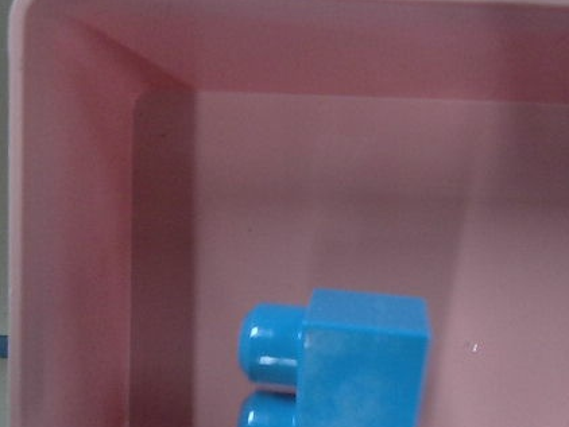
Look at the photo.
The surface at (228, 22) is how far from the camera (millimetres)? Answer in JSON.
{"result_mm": 203}
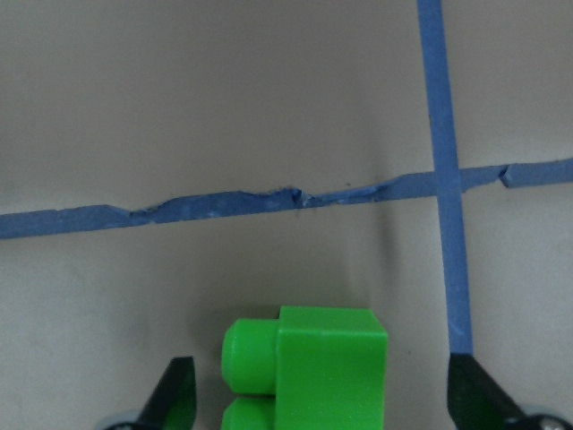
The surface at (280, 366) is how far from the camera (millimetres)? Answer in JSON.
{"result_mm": 142}
